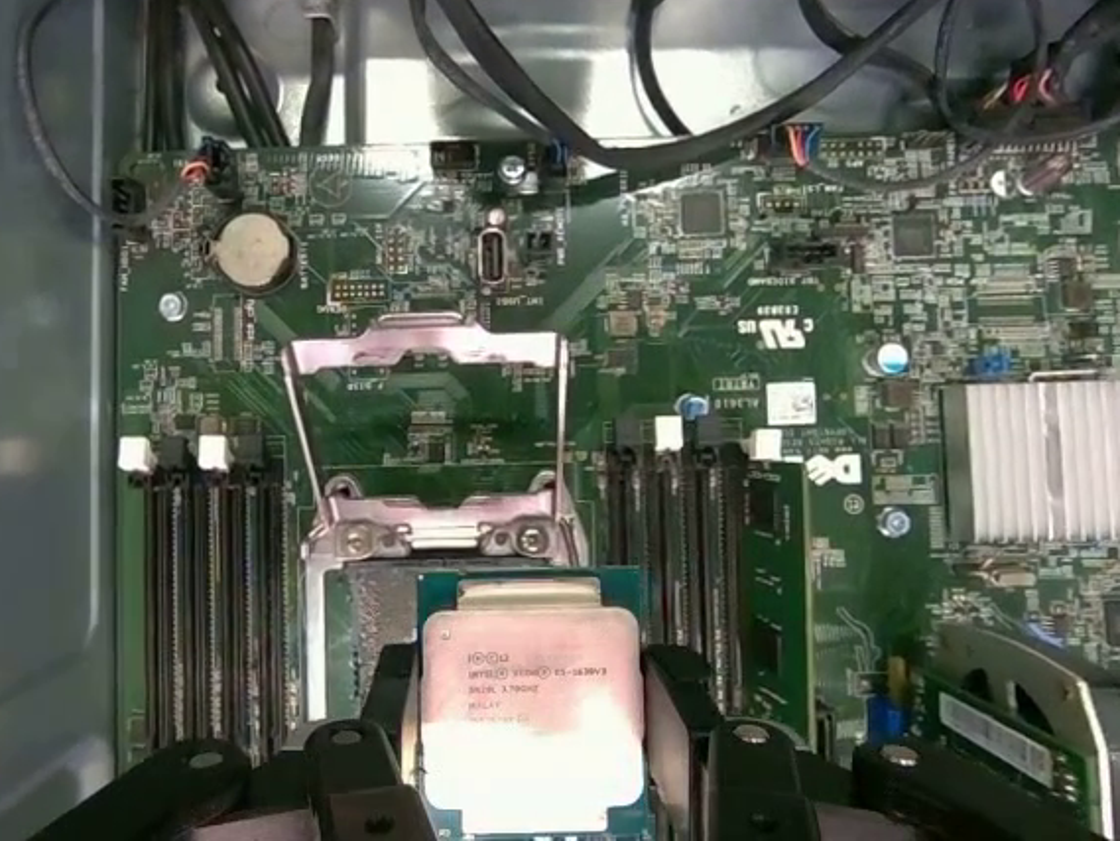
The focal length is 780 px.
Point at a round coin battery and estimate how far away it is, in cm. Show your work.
Pixel: (252, 253)
Endpoints: (225, 221), (286, 282)
Size in the image = sqrt((286 - 225)^2 + (282 - 221)^2) = 86 px
Physical size: about 2.4 cm
Distance = focal length * physical size / size in the image = 780 * 2.4 / 86 = 21.8 cm
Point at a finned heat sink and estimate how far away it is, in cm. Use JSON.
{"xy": [1032, 457], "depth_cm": 20.2}
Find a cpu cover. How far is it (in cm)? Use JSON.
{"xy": [424, 339], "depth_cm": 21.4}
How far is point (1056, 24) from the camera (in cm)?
21.5
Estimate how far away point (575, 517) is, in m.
0.210
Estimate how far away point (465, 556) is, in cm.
20.7
